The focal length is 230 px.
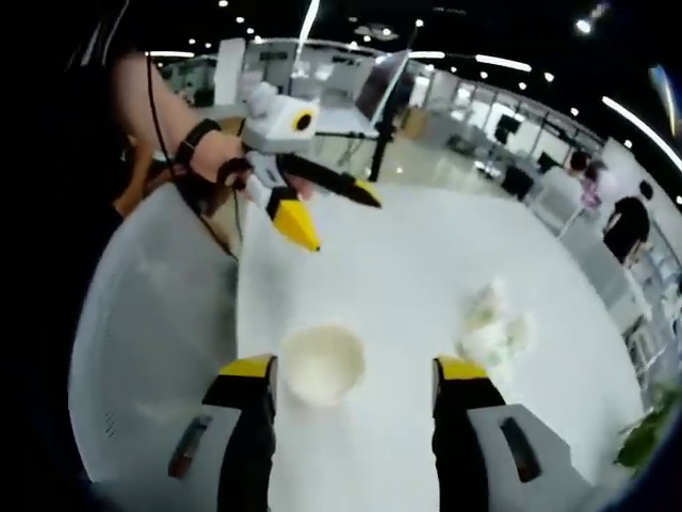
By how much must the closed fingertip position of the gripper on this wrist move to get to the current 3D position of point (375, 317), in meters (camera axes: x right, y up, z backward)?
(0.022, -0.026, -0.185)

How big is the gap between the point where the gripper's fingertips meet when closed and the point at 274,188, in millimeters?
156

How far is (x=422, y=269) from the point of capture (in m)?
0.402

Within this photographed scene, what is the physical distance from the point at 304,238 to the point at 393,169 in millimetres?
3112

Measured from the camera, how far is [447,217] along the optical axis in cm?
56.9

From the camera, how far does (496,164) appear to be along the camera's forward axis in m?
3.951

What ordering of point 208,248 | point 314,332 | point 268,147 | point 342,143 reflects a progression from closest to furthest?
point 314,332 → point 268,147 → point 208,248 → point 342,143

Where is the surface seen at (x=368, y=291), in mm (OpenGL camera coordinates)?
(25, -49, -344)

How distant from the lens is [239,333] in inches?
10.04

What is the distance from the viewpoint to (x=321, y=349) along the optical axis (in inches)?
6.95

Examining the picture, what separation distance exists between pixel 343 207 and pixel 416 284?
241 mm

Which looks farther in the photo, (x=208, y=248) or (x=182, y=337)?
(x=208, y=248)

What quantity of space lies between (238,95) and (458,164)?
18.281 feet

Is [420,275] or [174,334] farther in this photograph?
[420,275]

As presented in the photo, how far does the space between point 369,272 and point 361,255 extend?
0.133 ft

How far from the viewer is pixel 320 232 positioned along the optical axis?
1.393 feet

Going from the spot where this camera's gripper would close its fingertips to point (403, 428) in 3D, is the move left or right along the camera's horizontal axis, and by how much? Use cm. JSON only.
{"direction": "right", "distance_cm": 4.8}

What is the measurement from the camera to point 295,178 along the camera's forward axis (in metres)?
0.268

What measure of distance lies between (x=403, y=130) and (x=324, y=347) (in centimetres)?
549.5

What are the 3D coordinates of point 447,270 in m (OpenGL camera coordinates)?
(0.185, -0.021, -0.414)

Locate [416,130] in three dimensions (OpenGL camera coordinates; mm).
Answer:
(1442, 2904, -4365)

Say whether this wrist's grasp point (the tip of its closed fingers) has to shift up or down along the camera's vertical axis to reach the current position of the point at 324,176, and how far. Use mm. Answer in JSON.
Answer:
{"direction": "up", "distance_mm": 161}

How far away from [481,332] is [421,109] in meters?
5.707

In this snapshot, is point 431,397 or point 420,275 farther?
point 420,275

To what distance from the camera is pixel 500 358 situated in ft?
0.753

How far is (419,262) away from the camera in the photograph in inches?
16.26

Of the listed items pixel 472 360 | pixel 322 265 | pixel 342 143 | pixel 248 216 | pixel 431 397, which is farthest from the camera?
pixel 342 143
